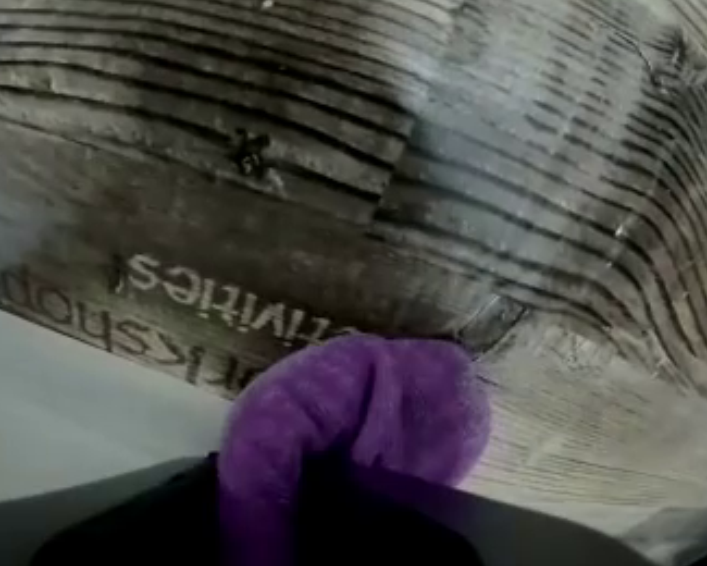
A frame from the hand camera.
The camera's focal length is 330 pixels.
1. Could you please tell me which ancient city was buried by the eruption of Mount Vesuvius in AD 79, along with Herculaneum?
The city was Pompeii.
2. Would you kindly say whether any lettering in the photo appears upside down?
Yes, it does.
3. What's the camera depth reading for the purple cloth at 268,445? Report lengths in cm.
8.8 centimetres.
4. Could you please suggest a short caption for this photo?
A gripper at work over a wood-grain surface
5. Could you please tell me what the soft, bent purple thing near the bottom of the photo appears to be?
It appears to be a folded piece of soft, fuzzy fabric.
